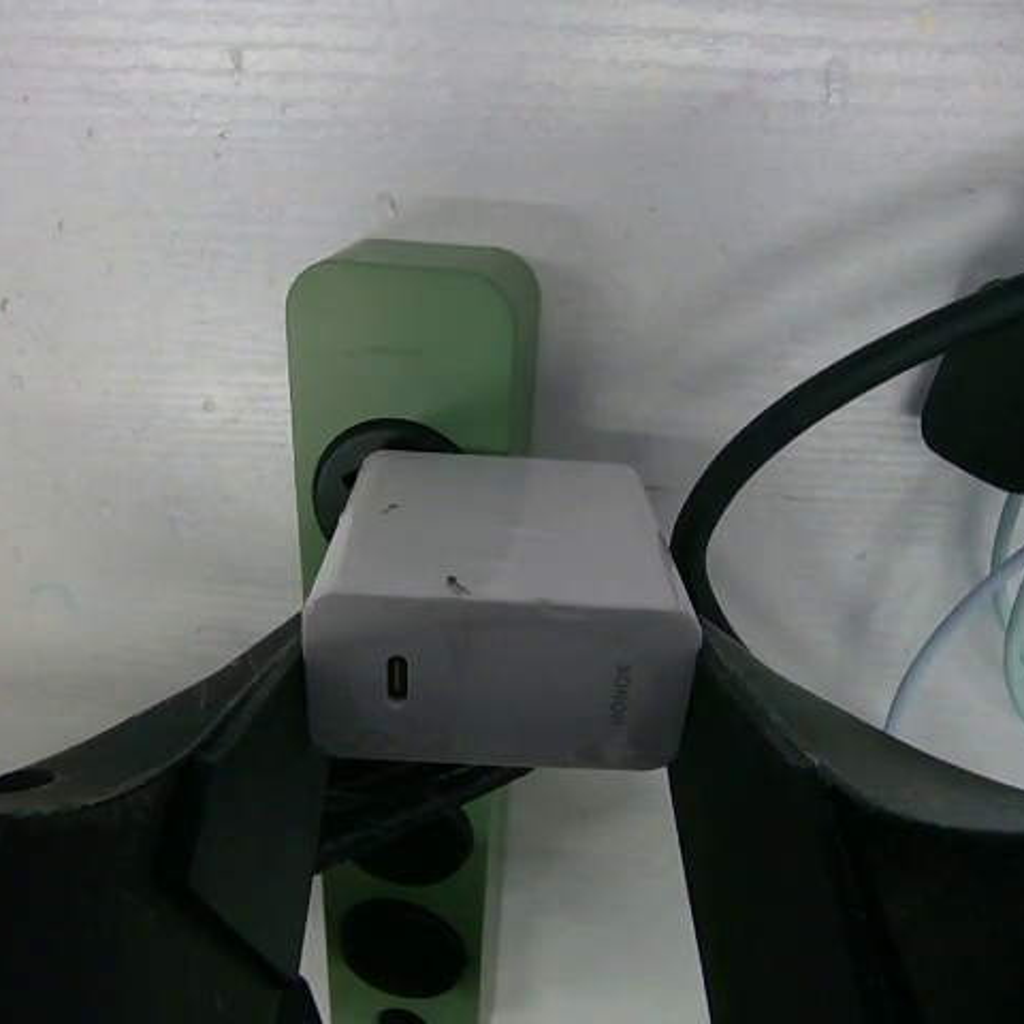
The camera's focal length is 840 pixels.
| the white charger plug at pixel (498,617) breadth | 0.053 meters |
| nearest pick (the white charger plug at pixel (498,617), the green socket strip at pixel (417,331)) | the white charger plug |
